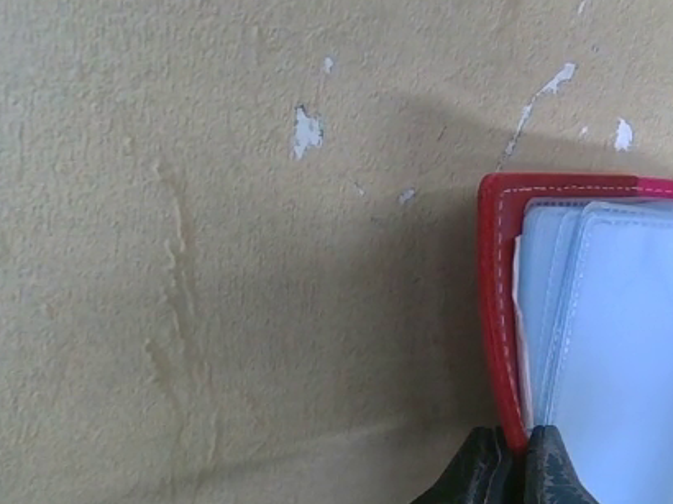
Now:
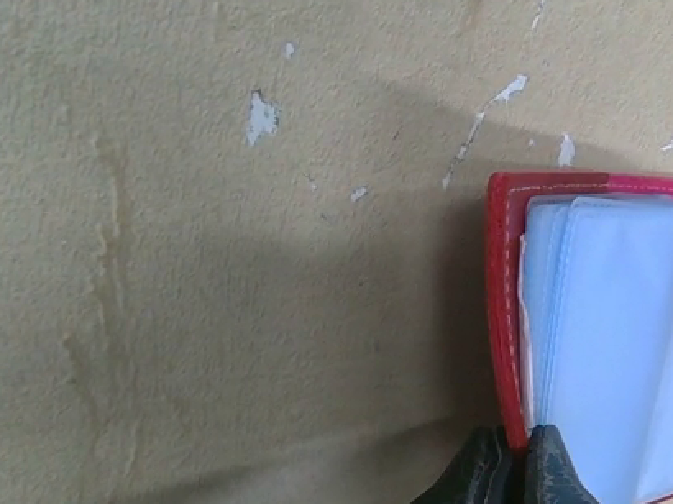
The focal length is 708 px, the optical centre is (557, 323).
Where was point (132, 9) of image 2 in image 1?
[179, 42]
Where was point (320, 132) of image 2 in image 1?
[365, 139]
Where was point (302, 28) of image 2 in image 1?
[340, 42]
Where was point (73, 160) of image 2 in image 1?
[139, 185]
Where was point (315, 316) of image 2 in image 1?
[372, 313]
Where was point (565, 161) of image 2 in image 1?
[622, 146]
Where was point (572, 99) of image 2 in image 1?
[626, 82]
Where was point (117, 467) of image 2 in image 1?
[201, 454]
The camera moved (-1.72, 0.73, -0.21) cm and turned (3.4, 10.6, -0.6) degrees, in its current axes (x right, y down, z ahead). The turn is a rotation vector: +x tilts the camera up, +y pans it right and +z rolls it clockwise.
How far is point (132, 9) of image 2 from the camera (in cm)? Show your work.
In image 1: (179, 42)
Lens distortion: small
With the camera's turn undone = (179, 42) rotated by (-3.4, -10.6, 0.6) degrees = (5, 52)
Disparity in x = 5 - 132 = -127 px
Pixels from centre = 5 - 557 = -552 px
Depth = (focal length * move right - pixels from centre * move ahead) / disparity = (708 * (-1.72) - (-552) * (-0.21)) / (-127) = (-1217.76 - 115.92) / (-127) = -1333.68 / (-127) = 10.5 cm
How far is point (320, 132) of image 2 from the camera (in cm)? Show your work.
In image 1: (365, 139)
Lens distortion: small
With the camera's turn undone = (365, 139) rotated by (-3.4, -10.6, 0.6) degrees = (221, 169)
Disparity in x = 221 - 320 = -99 px
Pixels from centre = 221 - 557 = -336 px
Depth = (focal length * move right - pixels from centre * move ahead) / disparity = (708 * (-1.72) - (-336) * (-0.21)) / (-99) = (-1217.76 - 70.56) / (-99) = -1288.32 / (-99) = 13.0 cm
